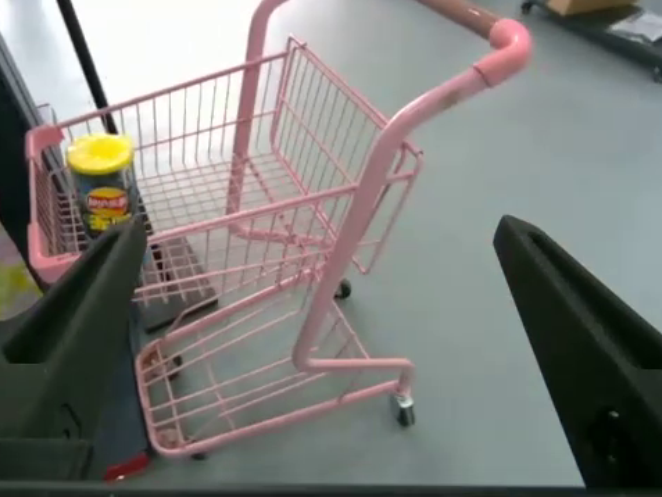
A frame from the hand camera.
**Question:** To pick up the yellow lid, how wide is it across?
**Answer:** Close to 0.066 m.

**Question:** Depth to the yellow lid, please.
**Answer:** I'd say 0.488 m.

